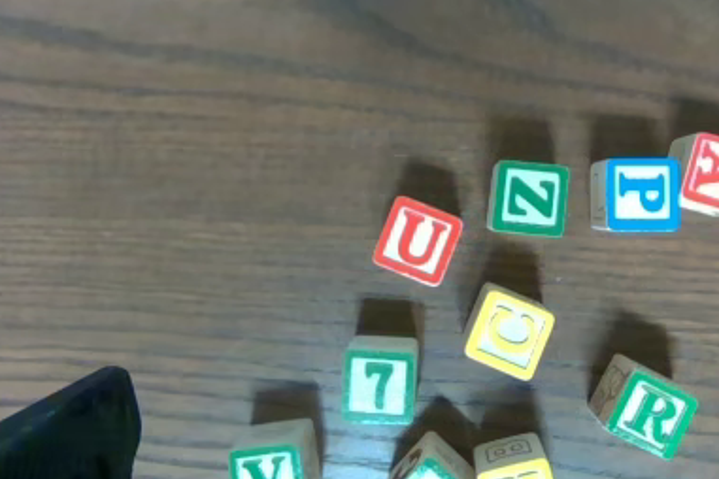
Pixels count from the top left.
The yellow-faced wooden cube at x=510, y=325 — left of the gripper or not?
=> No.
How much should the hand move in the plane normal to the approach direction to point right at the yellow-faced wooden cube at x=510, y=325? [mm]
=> Right: 34 millimetres, then down: 91 millimetres.
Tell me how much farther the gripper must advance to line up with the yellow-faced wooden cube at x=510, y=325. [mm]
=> Approx. 132 millimetres.
